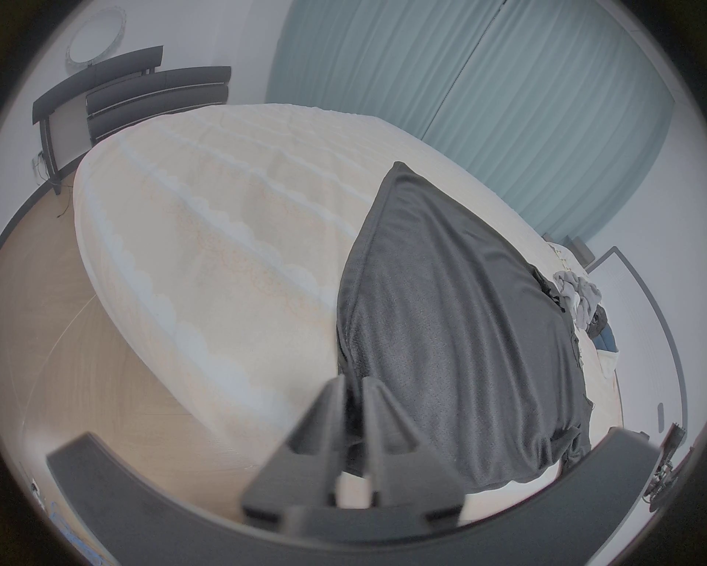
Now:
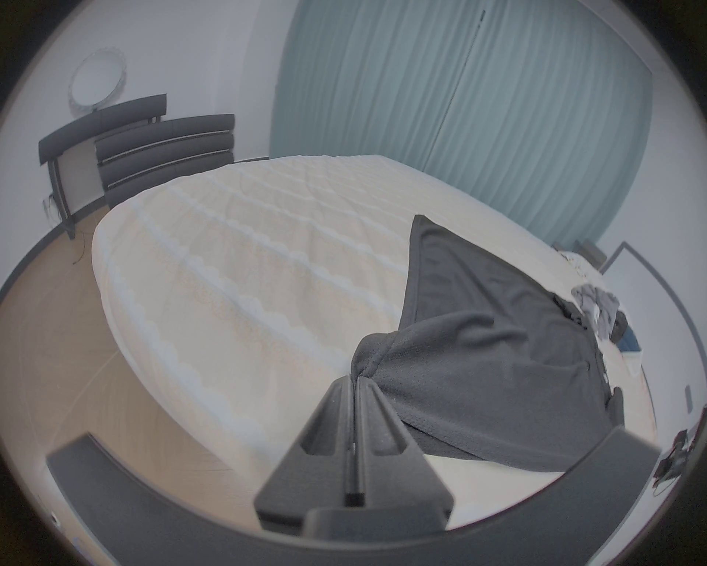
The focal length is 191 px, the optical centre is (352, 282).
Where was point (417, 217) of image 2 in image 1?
[396, 163]
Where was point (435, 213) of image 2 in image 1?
[418, 168]
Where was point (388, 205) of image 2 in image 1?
[369, 151]
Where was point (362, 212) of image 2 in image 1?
[337, 151]
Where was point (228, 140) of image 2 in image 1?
[222, 93]
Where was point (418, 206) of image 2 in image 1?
[402, 160]
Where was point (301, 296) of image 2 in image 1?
[249, 200]
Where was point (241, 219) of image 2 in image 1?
[212, 143]
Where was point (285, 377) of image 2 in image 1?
[211, 262]
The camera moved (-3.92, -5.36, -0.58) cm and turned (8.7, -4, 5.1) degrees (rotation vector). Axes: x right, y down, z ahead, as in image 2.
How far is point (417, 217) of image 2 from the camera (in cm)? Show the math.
Match in image 1: (396, 163)
Lens distortion: too large to triangulate
Depth by eye ≈ 36.0 cm
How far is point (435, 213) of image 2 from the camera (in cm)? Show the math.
Match in image 1: (418, 168)
Lens distortion: too large to triangulate
Depth by eye ≈ 45.9 cm
